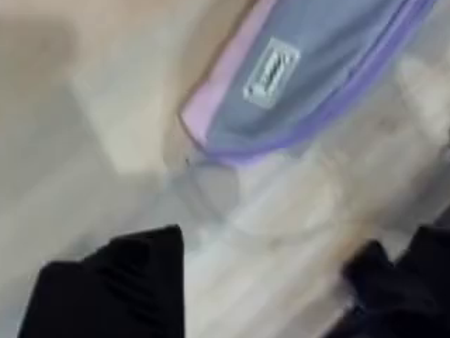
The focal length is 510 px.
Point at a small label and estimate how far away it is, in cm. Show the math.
Pixel: (277, 64)
Edges: (255, 103), (287, 45)
Span in pixels = √((287 − 255)² + (103 − 45)²) = 66 px
Actual span ≈ 4.0 cm
Distance = focal length × actual span ÷ span in pixels = 510 × 4.0 ÷ 66 = 30.9 cm
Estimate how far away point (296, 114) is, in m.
0.308
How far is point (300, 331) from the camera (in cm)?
44.4
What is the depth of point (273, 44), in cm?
32.1
